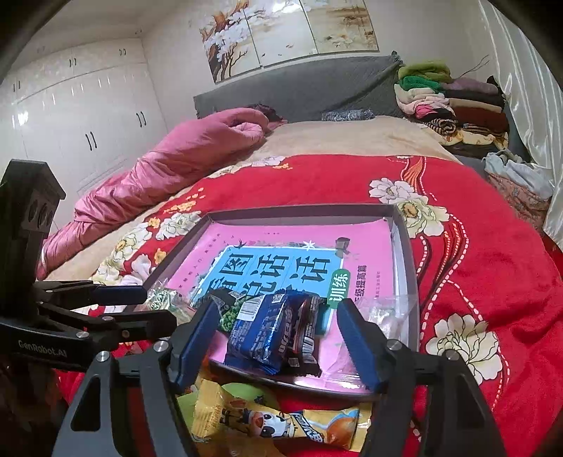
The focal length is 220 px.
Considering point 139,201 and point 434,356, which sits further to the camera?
point 139,201

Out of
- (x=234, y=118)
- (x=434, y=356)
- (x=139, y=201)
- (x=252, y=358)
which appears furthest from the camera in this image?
(x=234, y=118)

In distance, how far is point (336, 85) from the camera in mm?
1477

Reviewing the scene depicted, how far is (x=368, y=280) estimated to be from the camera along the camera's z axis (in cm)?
20.1

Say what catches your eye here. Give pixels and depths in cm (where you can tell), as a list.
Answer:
- shallow grey-rimmed tray [299, 211]: 30.4 cm
- yellow cartoon packet [273, 419]: 9.2 cm
- crumpled clear wrapper [386, 309]
- blue packet [268, 334]: 13.8 cm
- pink quilt [168, 165]: 68.1 cm

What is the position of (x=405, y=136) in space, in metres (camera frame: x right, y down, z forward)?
(0.524, -0.457, 0.704)

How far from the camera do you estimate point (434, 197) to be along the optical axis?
29.0 cm

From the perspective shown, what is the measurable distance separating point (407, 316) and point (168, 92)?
3.210 metres

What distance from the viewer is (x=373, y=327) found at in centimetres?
8.6

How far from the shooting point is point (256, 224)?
0.340 meters

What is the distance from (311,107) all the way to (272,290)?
1.952m

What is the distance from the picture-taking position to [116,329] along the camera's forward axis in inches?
3.46

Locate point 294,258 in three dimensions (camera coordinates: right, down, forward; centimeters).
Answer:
(1.8, 1.5, 25.6)

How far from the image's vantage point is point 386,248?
223 mm

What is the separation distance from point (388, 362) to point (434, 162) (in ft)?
1.814

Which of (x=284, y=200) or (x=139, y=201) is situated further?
(x=139, y=201)

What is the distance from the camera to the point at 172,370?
0.064 meters

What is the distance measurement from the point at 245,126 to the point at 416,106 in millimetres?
1172
